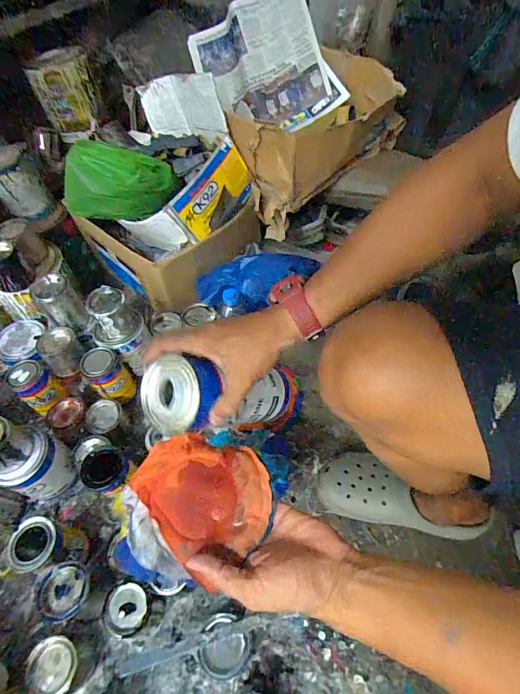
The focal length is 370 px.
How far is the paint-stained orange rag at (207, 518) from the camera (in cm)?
38.0
